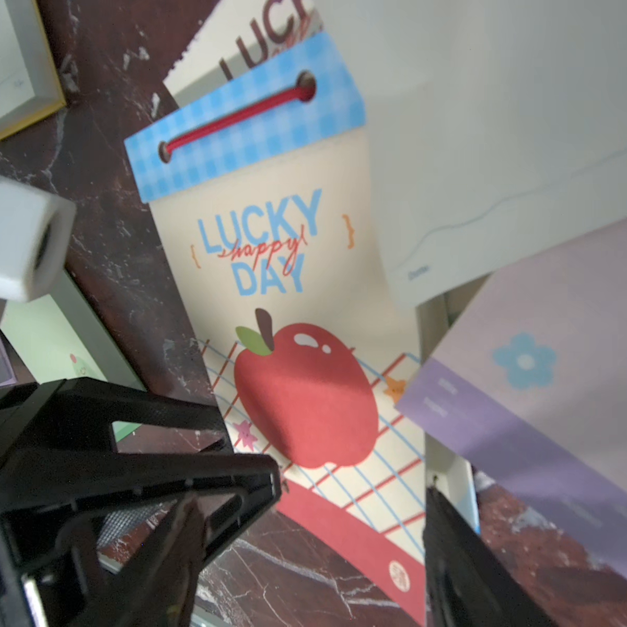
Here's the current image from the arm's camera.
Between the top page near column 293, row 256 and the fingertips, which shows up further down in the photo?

The fingertips

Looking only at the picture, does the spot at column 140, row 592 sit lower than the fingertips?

Yes

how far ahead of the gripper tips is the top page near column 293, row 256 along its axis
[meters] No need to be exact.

About 0.04 m

